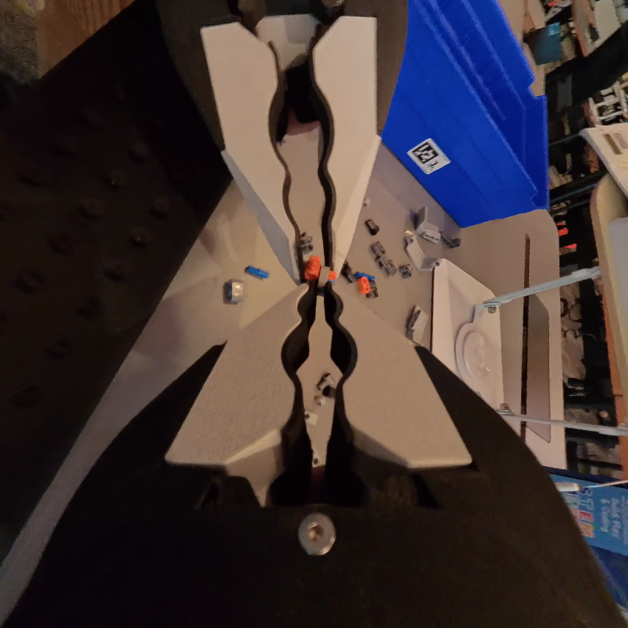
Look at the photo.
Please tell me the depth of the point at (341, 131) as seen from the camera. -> ~130 mm
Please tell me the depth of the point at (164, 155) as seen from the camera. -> ~187 mm
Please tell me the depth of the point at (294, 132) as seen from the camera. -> ~180 mm
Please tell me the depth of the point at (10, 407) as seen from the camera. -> ~132 mm
